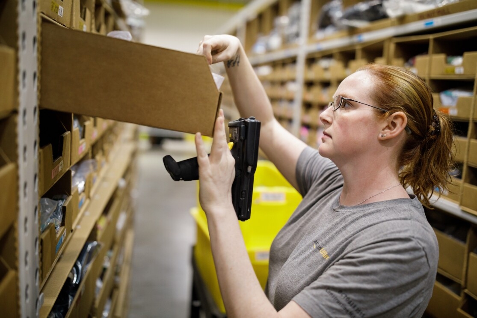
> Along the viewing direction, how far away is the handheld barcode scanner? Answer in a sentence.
The estimated depth of the handheld barcode scanner from the camera is 94.1 cm.
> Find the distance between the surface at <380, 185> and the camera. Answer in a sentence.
The depth of the surface at <380, 185> is 96.3 cm.
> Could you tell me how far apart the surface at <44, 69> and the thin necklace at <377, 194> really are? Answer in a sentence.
The distance separating the surface at <44, 69> and the thin necklace at <377, 194> is roughly 62.2 cm.
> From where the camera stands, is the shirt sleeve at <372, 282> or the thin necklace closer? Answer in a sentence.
Of the thin necklace and the shirt sleeve at <372, 282>, the one nearer the lens is the shirt sleeve.
